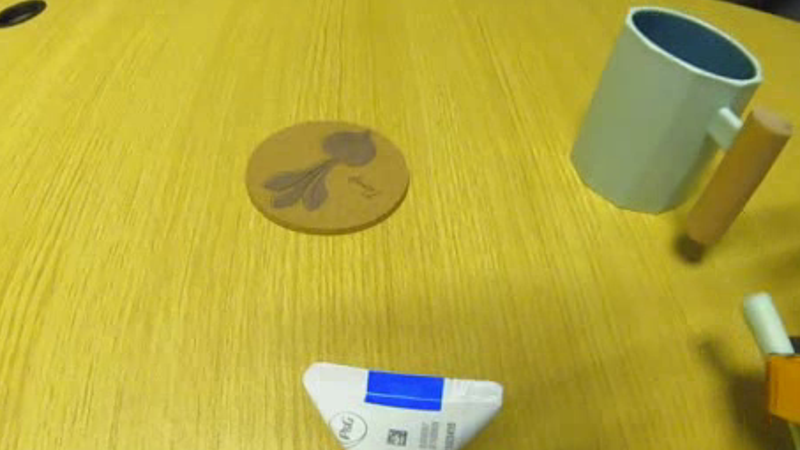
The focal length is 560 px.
Suppose a robot labels objects in order along a horizontal pass, and the cup at <666, 117> gets a later label than the toothpaste at <400, 417>. Did it start at the left or right? -> left
Was the camera aimed too far right to have the cup at <666, 117> centred? -> no
